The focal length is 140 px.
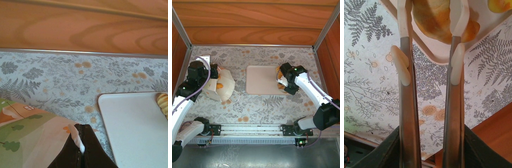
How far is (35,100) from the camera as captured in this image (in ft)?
1.39

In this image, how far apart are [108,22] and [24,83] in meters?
0.42

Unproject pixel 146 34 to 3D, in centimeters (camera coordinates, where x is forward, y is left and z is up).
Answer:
(66.8, -30.4, 24.2)

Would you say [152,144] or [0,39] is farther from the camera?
[0,39]

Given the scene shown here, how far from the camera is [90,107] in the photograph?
1.496 feet

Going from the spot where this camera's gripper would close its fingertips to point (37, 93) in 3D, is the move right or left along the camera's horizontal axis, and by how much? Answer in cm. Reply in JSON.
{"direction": "left", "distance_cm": 15.0}

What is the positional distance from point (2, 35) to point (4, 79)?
19.0 cm

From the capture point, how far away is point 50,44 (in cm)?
59.1

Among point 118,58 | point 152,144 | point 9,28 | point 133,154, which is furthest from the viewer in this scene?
point 118,58

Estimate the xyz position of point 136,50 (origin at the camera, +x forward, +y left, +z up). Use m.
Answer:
(0.738, -0.279, 0.177)

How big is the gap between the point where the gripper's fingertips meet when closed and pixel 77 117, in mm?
335

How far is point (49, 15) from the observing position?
0.50m

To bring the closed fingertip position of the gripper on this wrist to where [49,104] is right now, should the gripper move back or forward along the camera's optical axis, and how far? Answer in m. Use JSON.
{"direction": "forward", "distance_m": 0.331}

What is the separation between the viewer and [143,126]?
0.46m

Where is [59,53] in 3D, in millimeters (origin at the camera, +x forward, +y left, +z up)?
(591, 106, 131)

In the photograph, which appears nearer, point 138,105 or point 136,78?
point 138,105

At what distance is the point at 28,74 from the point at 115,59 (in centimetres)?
39.2

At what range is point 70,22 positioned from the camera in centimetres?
53.5

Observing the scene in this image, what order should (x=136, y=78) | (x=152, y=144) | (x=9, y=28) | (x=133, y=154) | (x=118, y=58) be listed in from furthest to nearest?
(x=118, y=58) → (x=136, y=78) → (x=9, y=28) → (x=152, y=144) → (x=133, y=154)

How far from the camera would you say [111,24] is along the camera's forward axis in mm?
584

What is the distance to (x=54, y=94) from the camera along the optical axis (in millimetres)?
456

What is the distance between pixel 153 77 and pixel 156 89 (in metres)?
0.07

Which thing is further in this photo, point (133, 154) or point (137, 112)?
point (137, 112)

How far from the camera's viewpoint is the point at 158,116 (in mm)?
500

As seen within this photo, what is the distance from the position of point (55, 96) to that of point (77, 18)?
0.31 m

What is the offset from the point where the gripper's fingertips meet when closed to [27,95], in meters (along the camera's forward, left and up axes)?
(0.332, 0.178, -0.005)

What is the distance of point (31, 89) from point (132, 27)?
0.51m
